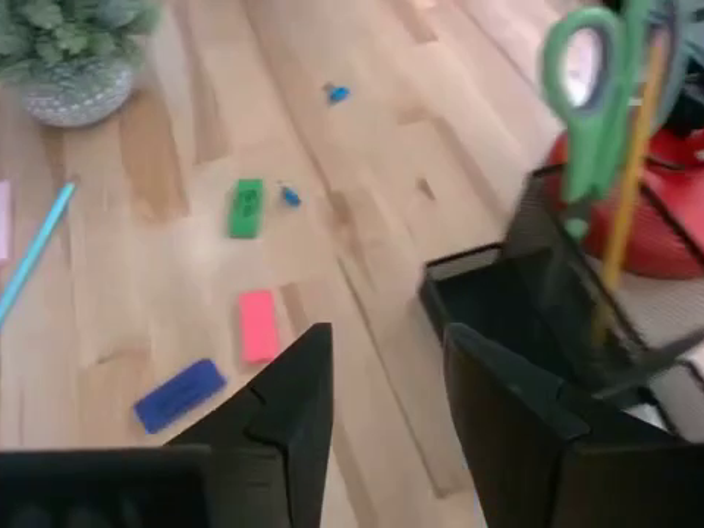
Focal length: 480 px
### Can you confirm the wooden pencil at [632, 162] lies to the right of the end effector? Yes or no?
Yes

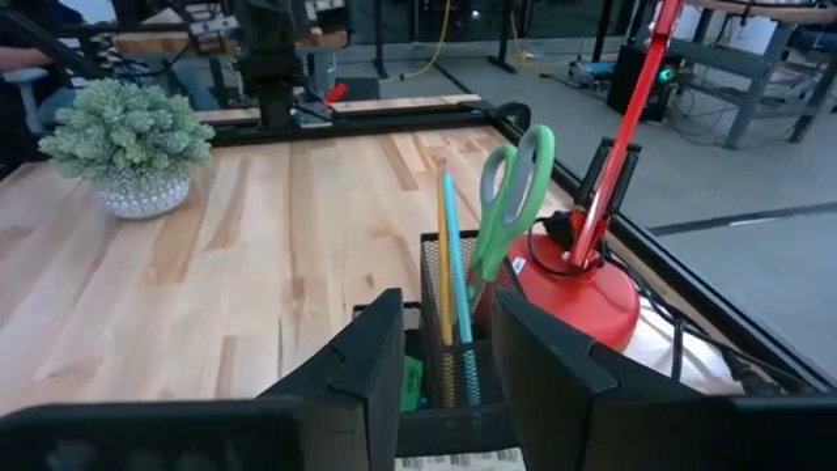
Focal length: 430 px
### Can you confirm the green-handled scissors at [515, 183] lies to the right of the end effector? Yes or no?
Yes

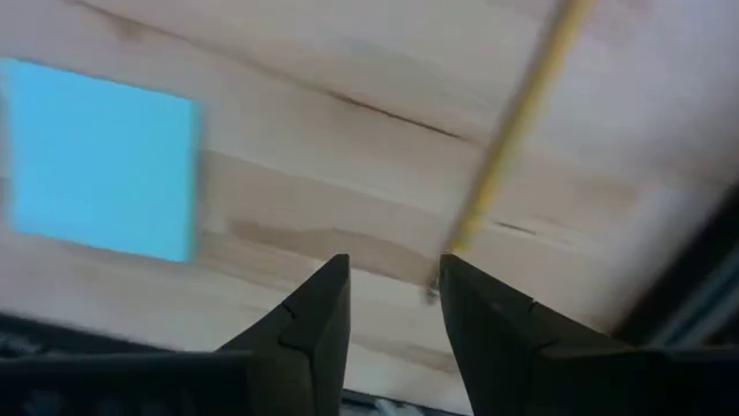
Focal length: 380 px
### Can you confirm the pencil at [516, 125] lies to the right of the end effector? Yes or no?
Yes

